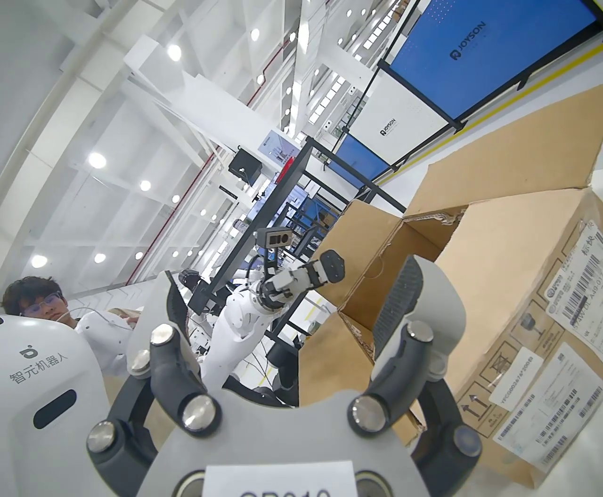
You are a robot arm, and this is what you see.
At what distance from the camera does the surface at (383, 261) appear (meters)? The camera is 0.485 meters from the surface at (383, 261).
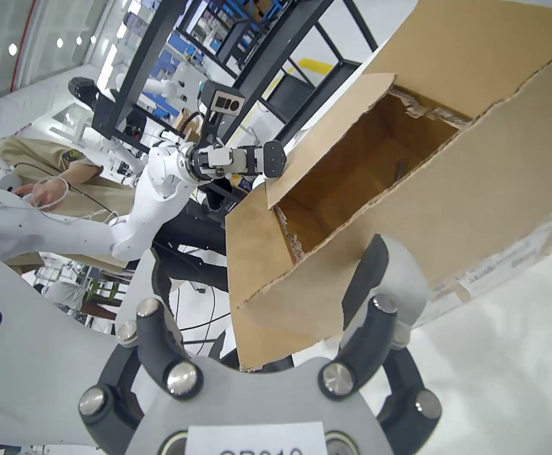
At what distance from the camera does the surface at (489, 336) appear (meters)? The camera is 0.224 meters from the surface at (489, 336).
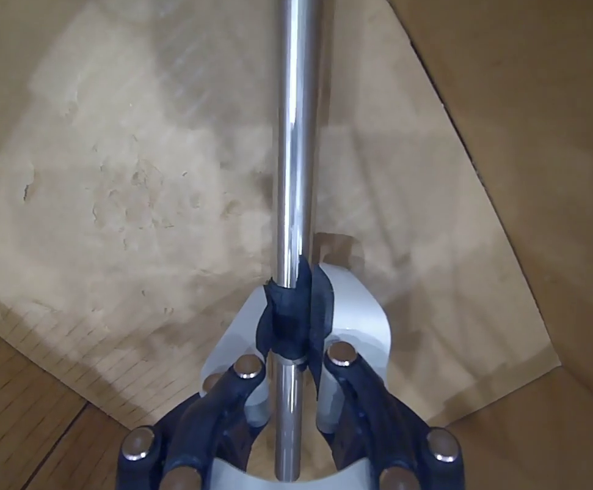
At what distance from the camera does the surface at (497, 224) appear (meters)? The camera is 0.125 meters from the surface at (497, 224).
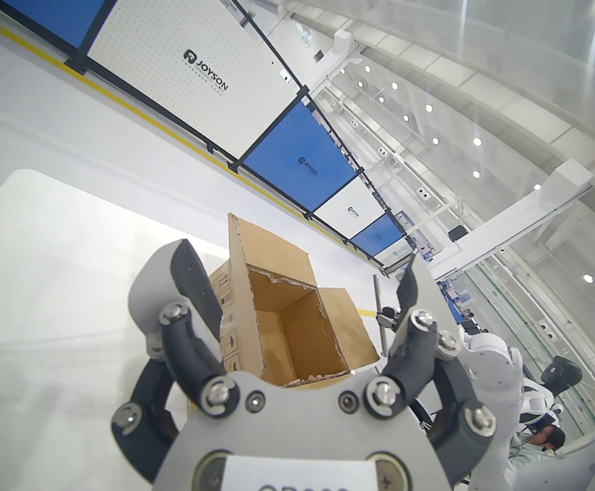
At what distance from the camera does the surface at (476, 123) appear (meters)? The camera is 4.977 meters from the surface at (476, 123).
